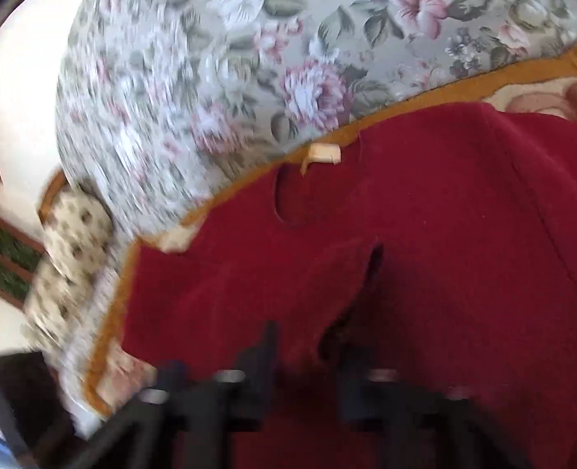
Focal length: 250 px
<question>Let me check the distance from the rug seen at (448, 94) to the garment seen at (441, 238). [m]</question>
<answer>0.179 m</answer>
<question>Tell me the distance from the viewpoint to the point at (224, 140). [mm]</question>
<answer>338 mm</answer>
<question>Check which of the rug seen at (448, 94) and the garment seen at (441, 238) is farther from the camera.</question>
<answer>the rug</answer>
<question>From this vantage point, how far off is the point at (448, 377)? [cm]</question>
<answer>6.9 cm</answer>
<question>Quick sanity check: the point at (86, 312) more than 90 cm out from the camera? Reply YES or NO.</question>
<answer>NO</answer>
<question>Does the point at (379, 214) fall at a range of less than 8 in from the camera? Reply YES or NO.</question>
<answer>YES</answer>
